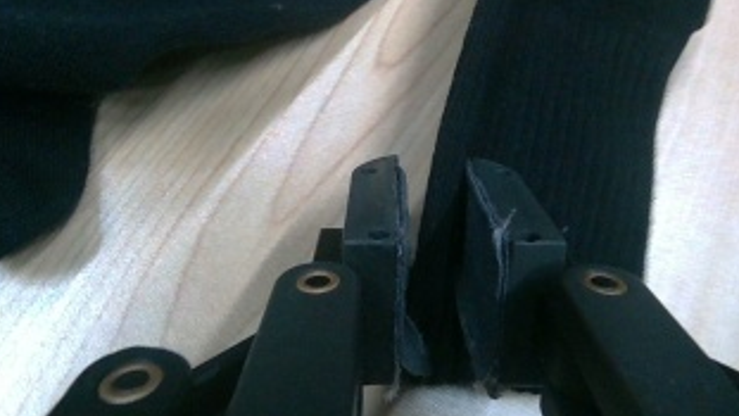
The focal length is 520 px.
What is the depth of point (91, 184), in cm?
11.4
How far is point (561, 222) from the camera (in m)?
0.110
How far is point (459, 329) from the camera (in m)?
0.095
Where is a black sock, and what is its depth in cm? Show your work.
Location: (583, 24)
Opposite edges: (442, 118), (650, 170)
Size in pixels = sqrt((650 - 442)^2 + (170 - 118)^2) = 214 px
Real size ≈ 5.2 cm
Depth = focal length * real size / size in pixels = 520 * 5.2 / 214 = 12.6 cm
